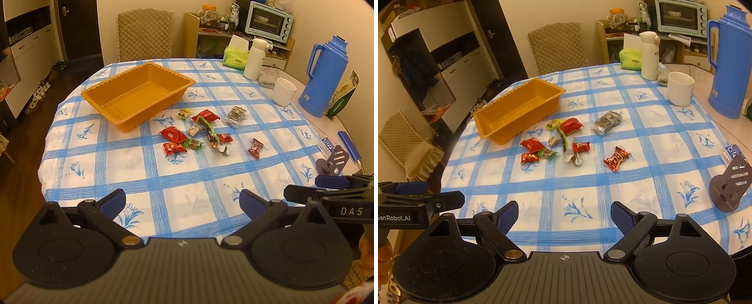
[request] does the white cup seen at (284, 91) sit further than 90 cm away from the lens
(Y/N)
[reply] N.
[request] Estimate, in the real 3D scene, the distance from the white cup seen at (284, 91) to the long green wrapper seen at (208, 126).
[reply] Best guess: 34.7 cm.
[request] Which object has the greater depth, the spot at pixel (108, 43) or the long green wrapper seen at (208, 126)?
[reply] It's the spot at pixel (108, 43).
